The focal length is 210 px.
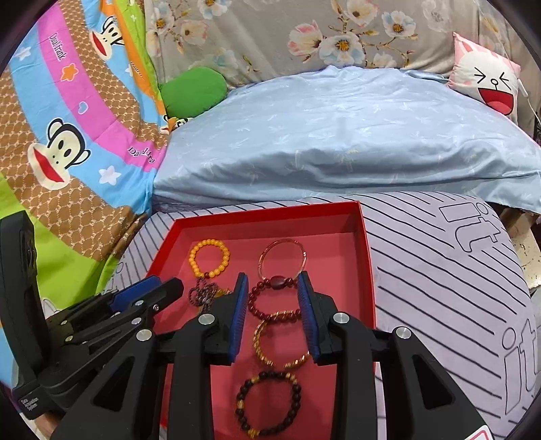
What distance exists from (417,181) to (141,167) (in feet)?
2.09

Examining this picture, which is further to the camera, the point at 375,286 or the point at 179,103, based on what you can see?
the point at 179,103

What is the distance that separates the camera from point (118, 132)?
1.514 feet

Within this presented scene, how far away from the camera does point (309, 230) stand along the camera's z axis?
24.1cm

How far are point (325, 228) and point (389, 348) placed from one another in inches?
7.06

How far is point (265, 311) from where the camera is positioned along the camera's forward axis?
0.20 metres

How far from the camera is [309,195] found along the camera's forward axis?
0.38 m

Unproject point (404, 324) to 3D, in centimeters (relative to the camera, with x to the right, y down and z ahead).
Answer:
(12.1, 8.8, 14.7)

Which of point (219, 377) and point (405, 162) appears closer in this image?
point (219, 377)

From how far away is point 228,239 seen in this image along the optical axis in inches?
10.97

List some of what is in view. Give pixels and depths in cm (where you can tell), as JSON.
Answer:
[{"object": "cartoon monkey blanket", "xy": [68, 135]}, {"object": "red tray", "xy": [367, 257], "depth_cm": 16.0}, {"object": "orange bead bracelet", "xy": [210, 259]}, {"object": "gold bead bracelet", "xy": [281, 344]}, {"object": "thin bangle", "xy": [282, 257]}, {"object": "dark purple bead strand", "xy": [201, 294]}]

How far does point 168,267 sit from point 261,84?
97.2cm

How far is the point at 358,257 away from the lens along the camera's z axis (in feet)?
0.67

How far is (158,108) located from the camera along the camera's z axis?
2.169 ft

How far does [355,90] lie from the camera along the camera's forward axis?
0.54m

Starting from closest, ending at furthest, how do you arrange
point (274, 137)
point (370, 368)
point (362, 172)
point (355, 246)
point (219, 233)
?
point (370, 368)
point (355, 246)
point (219, 233)
point (362, 172)
point (274, 137)

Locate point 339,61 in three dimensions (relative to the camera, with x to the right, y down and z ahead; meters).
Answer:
(0.330, -0.807, 0.740)

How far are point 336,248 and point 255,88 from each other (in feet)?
3.03
